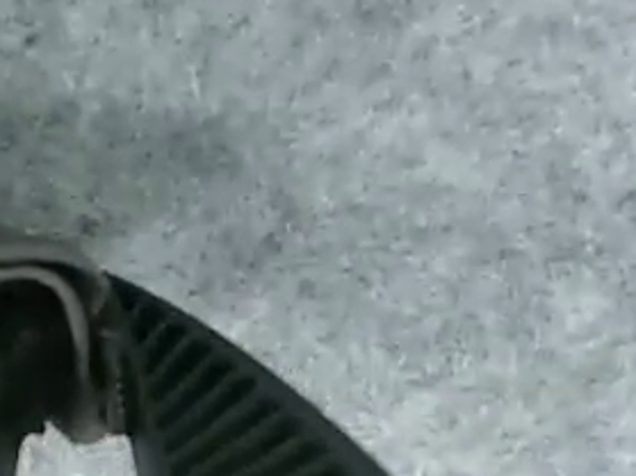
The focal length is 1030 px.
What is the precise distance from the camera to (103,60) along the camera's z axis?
12.6 centimetres

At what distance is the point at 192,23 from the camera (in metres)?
0.13

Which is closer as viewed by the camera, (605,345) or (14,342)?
(14,342)

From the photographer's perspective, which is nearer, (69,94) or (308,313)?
(69,94)

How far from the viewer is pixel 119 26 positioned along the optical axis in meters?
0.12

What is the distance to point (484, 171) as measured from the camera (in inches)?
5.65

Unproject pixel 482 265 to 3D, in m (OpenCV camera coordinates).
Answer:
(0.022, 0.004, 0.150)

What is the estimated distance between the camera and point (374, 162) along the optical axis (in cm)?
14.0

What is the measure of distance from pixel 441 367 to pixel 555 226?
0.03 meters

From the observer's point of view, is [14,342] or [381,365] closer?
[14,342]

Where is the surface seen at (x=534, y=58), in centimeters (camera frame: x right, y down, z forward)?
(2.7, -2.3, 13.7)

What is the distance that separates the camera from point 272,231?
0.14 meters

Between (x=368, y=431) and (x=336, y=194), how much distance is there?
0.04 meters

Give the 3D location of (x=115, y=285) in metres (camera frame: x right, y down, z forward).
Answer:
(-0.025, 0.006, 0.129)

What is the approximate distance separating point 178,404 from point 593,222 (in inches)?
2.71

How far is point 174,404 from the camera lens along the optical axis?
109 millimetres

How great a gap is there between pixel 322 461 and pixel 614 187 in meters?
0.07

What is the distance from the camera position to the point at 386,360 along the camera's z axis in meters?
0.15

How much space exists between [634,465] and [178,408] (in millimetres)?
90

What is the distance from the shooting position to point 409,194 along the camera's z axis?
0.469ft

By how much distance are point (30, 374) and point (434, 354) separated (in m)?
0.06
